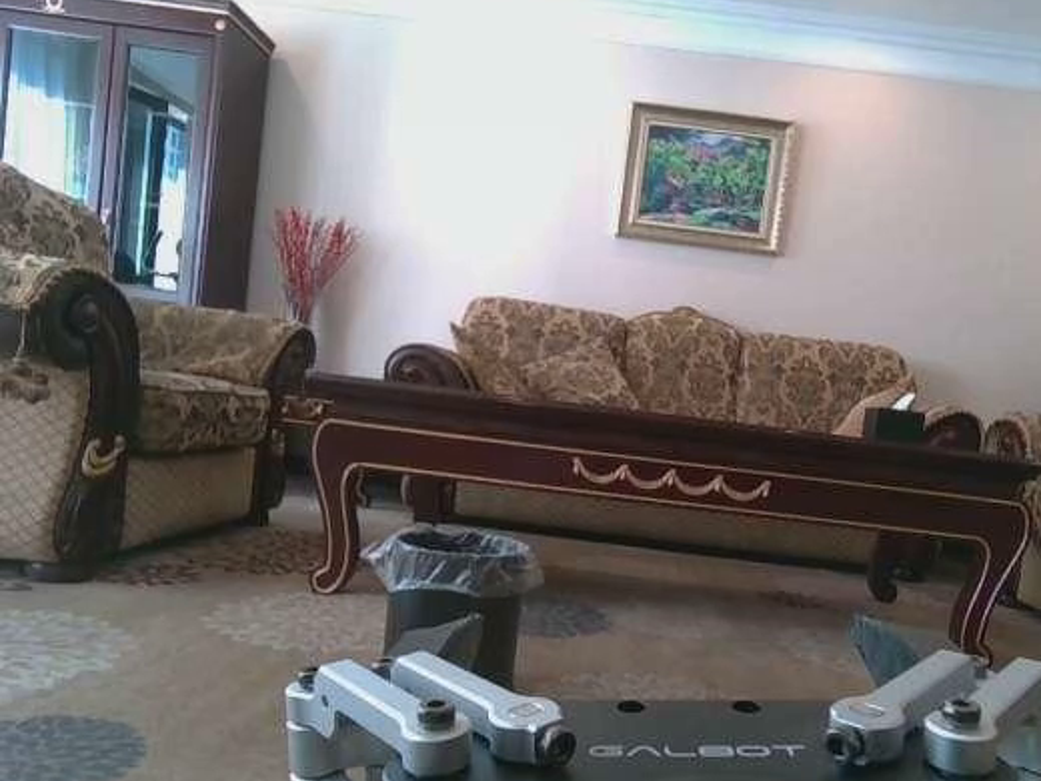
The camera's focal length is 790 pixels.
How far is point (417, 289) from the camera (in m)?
3.86
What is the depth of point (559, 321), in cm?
355.8
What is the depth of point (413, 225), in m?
3.84
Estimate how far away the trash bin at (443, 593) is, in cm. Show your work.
Real size: about 23.5 cm
Opposite edges: (377, 574), (519, 615)
Size in pixels = sqrt((519 - 377)^2 + (615 - 574)^2) = 148 px
Distance = focal length * real size / size in pixels = 790 * 23.5 / 148 = 125.4 cm
